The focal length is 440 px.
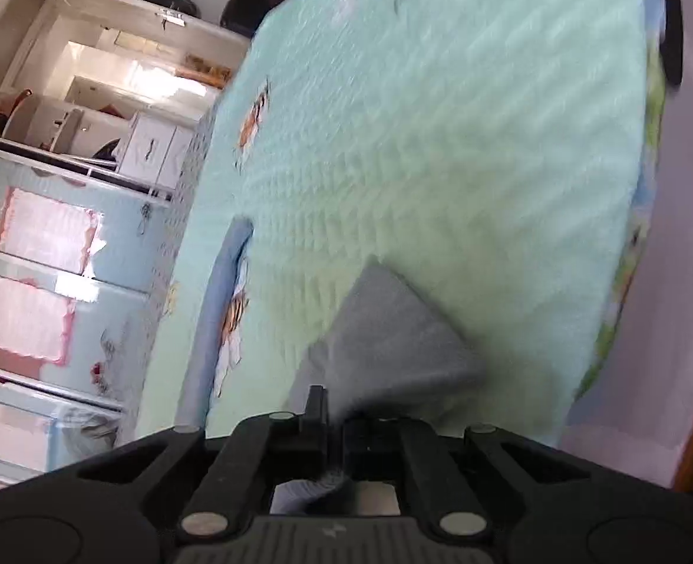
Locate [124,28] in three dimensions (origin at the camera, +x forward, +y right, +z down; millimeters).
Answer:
(2376, -1521, -1763)

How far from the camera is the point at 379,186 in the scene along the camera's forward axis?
0.21 m

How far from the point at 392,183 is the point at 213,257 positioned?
38.7 centimetres

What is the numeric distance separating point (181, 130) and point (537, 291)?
248.5 centimetres

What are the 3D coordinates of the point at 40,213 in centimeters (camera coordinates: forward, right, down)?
(197.9, -168.4, -38.9)

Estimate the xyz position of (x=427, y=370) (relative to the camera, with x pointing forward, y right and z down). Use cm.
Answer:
(12.0, 2.3, 2.5)

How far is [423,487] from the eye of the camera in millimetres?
66

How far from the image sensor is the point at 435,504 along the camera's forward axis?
60 millimetres

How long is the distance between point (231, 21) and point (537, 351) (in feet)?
5.83

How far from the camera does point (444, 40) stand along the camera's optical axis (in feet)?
0.61

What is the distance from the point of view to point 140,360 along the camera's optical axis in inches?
46.74

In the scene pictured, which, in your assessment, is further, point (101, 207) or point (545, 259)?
point (101, 207)

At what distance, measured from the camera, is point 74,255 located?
2.09 metres

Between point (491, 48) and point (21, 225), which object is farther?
point (21, 225)

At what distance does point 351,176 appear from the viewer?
24.1 centimetres

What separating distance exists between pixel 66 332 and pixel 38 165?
96.0cm

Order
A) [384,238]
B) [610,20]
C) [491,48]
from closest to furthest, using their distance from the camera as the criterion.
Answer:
[610,20], [491,48], [384,238]

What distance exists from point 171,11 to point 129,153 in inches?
33.89

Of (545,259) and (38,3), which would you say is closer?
(545,259)

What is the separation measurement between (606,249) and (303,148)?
26.2 centimetres

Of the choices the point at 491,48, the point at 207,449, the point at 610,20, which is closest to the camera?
the point at 207,449

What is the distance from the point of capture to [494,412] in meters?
0.12

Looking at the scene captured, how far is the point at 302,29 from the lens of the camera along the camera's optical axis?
453 mm
